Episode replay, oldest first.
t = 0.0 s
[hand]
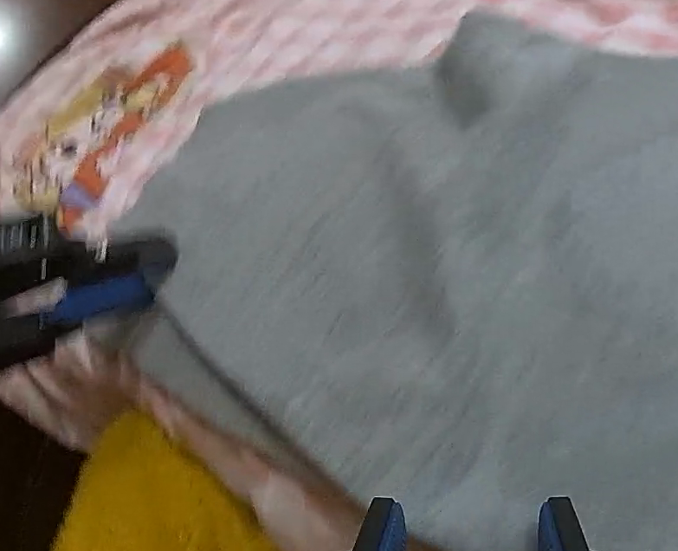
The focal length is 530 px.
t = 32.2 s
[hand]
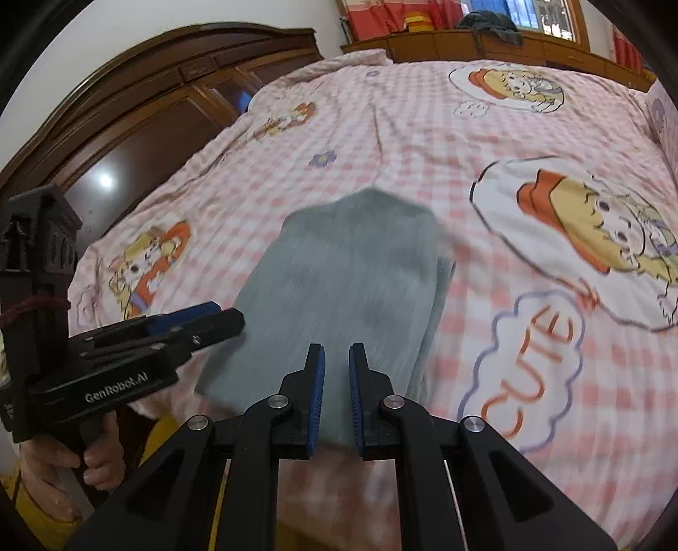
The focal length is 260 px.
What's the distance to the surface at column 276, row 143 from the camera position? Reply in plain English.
It's about 560 mm away.
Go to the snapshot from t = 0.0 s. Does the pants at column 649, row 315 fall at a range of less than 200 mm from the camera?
yes
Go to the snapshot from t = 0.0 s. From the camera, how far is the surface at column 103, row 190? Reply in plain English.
That's 375 mm.
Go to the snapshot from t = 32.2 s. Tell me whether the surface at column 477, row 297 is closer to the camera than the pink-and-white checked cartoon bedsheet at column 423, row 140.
yes
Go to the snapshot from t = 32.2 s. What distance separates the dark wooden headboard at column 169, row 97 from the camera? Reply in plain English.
About 592 mm from the camera.
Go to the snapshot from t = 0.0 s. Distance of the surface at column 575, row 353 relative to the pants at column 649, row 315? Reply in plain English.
About 23 mm, straight-line.
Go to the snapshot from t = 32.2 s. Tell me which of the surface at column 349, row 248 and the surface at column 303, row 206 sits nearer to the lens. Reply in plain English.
The surface at column 349, row 248 is closer to the camera.
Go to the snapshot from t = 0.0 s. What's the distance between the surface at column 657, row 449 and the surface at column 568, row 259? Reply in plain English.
About 62 mm apart.
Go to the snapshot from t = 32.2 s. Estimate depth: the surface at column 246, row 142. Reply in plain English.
The depth is 669 mm.
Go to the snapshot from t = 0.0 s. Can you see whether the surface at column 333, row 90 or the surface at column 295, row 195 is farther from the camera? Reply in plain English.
The surface at column 333, row 90, I'd say.
